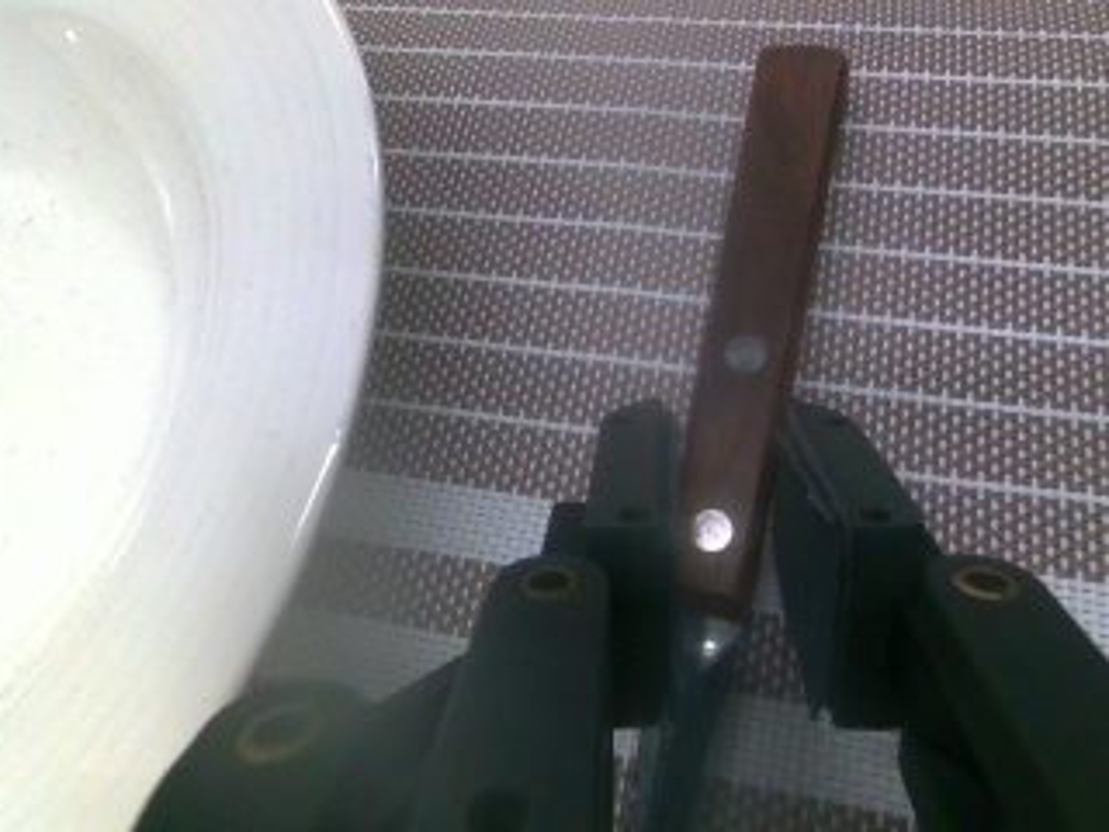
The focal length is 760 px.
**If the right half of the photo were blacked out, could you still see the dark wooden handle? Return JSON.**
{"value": "no"}

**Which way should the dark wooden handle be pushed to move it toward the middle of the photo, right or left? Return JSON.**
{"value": "left"}

